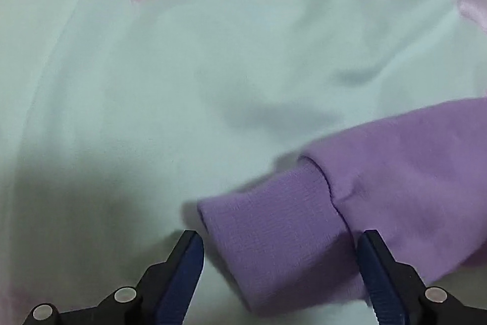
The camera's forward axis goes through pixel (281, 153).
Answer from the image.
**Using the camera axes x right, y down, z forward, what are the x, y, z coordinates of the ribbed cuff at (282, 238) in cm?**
(0.1, 3.1, 11.6)

